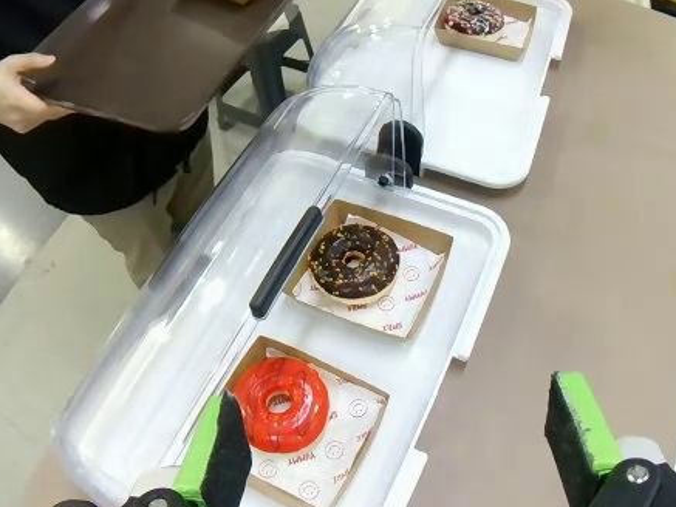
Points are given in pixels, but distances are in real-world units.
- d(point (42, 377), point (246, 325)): 127 centimeters
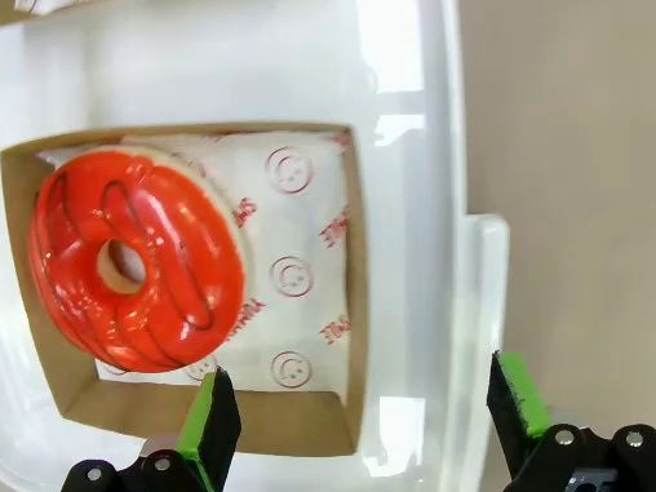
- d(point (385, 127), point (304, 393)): 12 centimeters
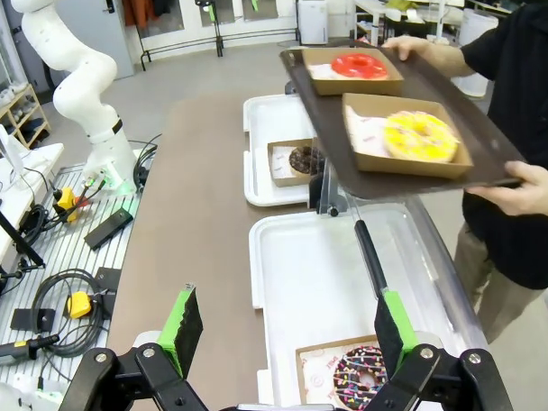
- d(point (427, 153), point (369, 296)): 25 centimeters
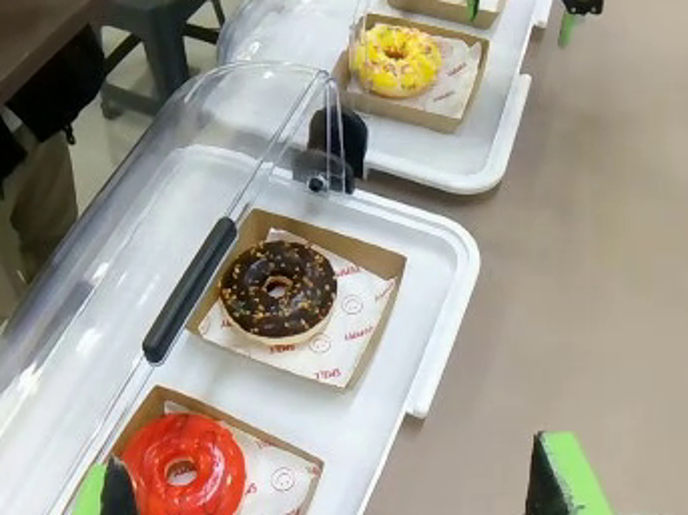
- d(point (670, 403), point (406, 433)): 25 centimeters
